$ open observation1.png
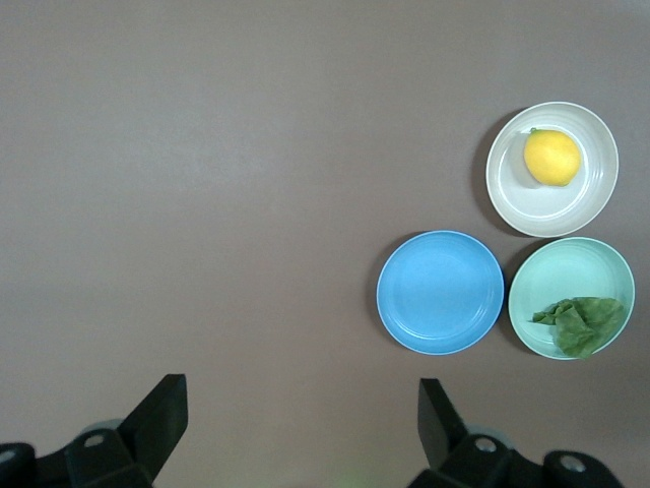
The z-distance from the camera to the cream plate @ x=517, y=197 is 602 millimeters.
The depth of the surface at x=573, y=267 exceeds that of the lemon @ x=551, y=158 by 83 millimeters.
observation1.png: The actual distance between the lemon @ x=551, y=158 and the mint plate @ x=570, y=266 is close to 191 millimeters.
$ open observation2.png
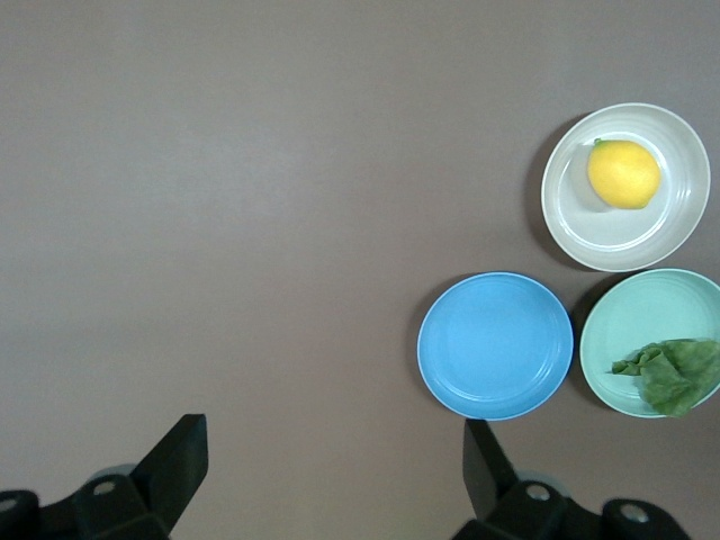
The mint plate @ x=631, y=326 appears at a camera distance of 568 millimeters.
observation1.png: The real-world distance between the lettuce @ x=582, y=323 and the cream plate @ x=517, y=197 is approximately 231 millimeters.
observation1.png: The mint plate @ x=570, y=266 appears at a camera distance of 624 millimeters.
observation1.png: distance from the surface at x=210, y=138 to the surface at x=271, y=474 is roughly 571 millimeters
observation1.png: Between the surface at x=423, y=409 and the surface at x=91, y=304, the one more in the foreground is the surface at x=423, y=409.
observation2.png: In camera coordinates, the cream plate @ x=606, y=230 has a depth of 542 millimeters.
